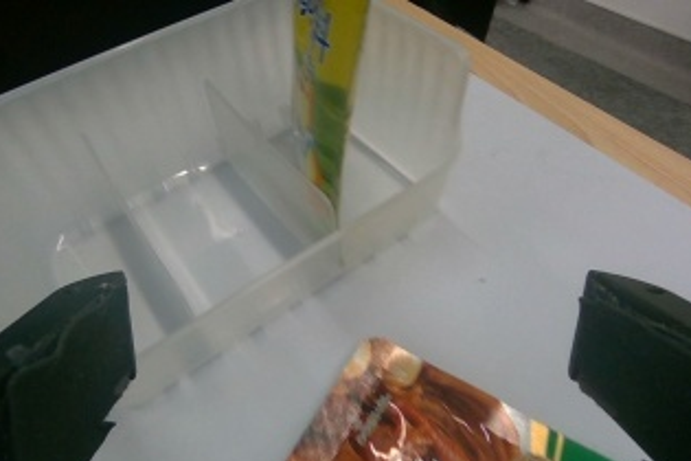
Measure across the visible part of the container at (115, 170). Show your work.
True size ≈ 16.4 cm
Opposite edges: (150, 36), (266, 318)
Size in pixels = √((266 - 150)² + (318 - 36)²) = 305 px
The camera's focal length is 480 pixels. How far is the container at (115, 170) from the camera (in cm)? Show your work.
Distance = focal length × true size / size in pixels = 480 × 16.4 / 305 = 25.8 cm
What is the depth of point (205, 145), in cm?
31.1
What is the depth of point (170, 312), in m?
0.260
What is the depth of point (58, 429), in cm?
6.6
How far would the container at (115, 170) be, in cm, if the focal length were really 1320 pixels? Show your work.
Distance = focal length × true size / size in pixels = 1320 × 16.4 / 305 = 71.0 cm
